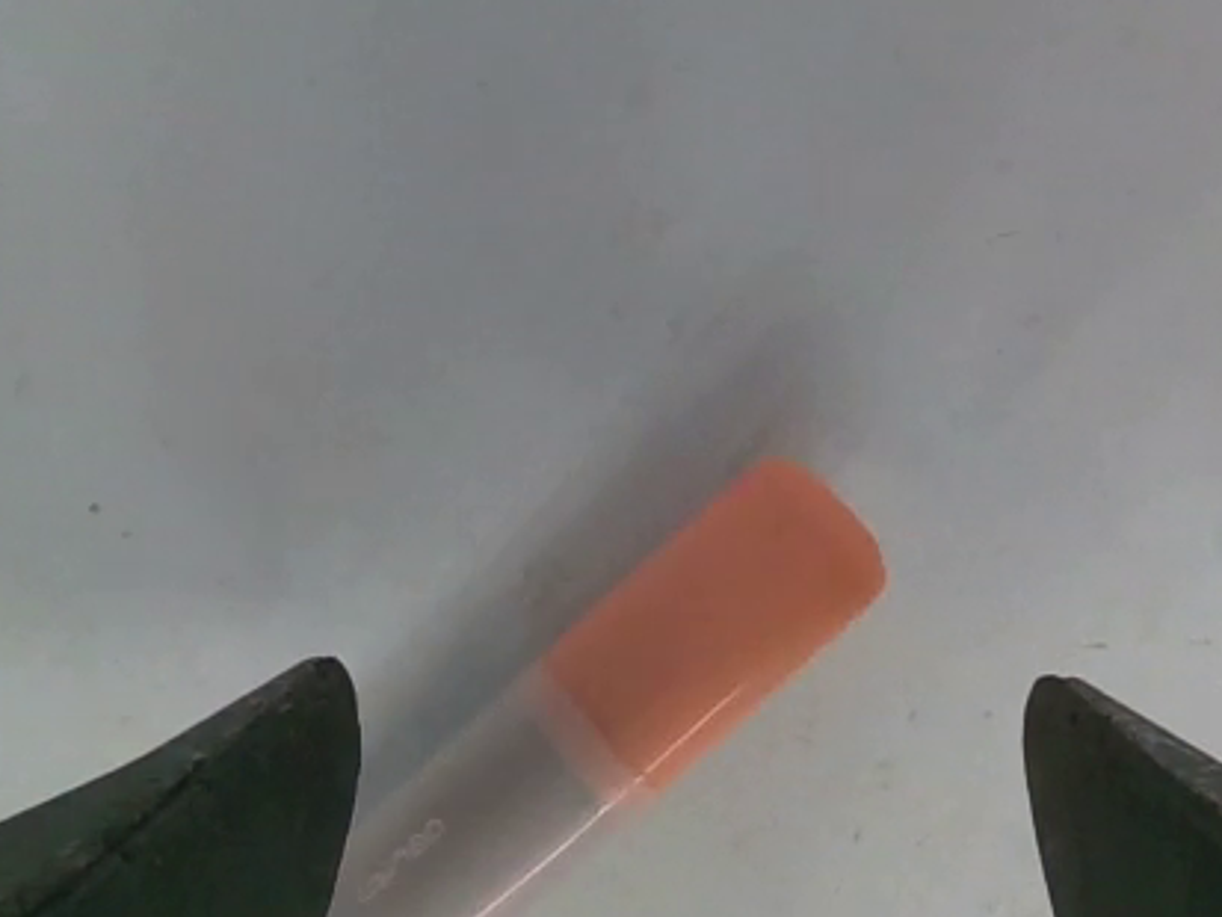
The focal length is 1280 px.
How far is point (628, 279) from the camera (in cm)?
16.5
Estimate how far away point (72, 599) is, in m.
0.158
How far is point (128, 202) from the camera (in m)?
0.152
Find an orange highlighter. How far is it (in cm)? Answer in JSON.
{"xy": [738, 601], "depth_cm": 16.2}
